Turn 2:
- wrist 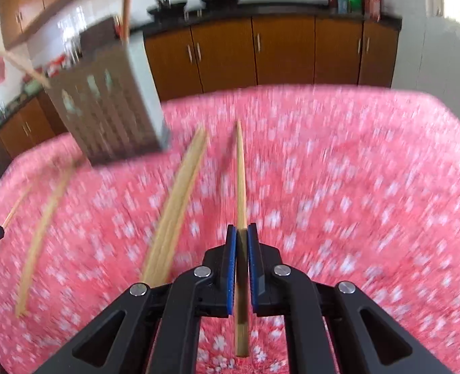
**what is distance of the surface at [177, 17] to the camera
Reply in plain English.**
1108 mm, roughly.

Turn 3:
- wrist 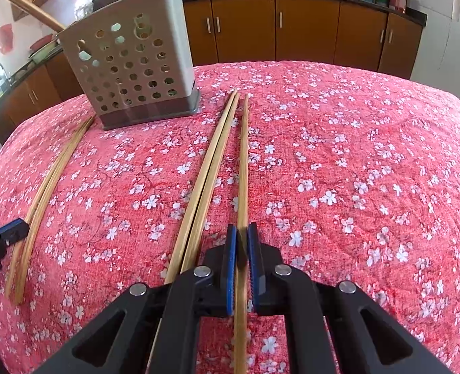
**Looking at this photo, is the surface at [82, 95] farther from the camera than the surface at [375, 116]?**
yes

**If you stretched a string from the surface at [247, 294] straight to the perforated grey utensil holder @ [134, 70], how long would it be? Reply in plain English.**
Somewhere around 216 mm.

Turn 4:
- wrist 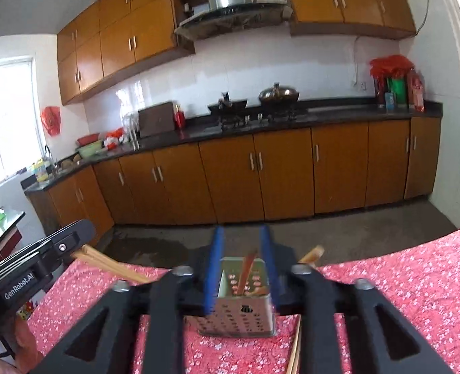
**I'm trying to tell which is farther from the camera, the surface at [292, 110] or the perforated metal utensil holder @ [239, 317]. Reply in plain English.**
The farther one is the surface at [292, 110].

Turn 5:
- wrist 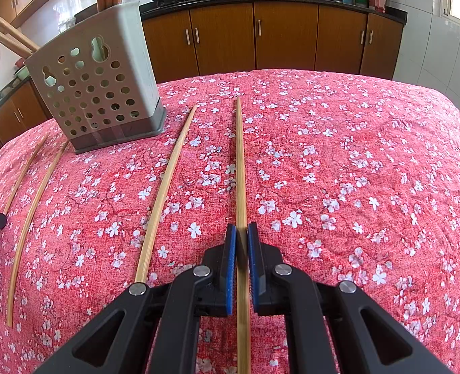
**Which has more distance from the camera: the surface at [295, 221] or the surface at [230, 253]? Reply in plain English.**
That would be the surface at [295, 221].

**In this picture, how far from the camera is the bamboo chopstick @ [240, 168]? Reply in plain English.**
About 164 mm from the camera.

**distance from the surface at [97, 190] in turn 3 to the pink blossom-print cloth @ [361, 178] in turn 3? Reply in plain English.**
~230 mm

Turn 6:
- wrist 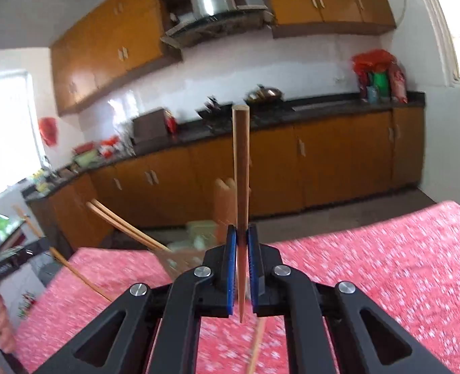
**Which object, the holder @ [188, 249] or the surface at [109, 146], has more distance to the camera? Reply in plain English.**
The surface at [109, 146] is deeper.

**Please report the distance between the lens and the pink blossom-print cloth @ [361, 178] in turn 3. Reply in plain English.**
The depth is 144 mm.

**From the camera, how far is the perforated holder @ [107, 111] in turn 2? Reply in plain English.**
Maybe 203 mm.

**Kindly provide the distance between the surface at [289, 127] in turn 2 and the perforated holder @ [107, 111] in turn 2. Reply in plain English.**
Roughly 231 mm.

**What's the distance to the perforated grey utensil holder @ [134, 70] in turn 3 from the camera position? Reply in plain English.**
The depth is 170 mm.

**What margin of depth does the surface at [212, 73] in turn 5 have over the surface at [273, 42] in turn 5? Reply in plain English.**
by 178 mm

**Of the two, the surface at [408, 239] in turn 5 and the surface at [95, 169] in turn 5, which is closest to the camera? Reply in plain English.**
The surface at [408, 239] in turn 5 is closest.

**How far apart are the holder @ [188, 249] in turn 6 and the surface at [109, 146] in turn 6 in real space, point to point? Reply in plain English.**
It's about 2312 mm.

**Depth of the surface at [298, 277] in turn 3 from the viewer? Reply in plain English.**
It's 69 mm away.

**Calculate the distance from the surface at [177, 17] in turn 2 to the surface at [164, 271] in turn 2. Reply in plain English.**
approx 1643 mm

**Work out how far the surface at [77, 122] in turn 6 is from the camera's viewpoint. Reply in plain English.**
Around 2140 mm.

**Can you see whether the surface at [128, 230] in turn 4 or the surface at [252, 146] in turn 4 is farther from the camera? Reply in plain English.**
the surface at [128, 230] in turn 4

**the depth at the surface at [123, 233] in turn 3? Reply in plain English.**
Somewhere near 140 mm.

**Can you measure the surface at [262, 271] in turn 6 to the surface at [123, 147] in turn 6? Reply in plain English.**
About 2418 mm.

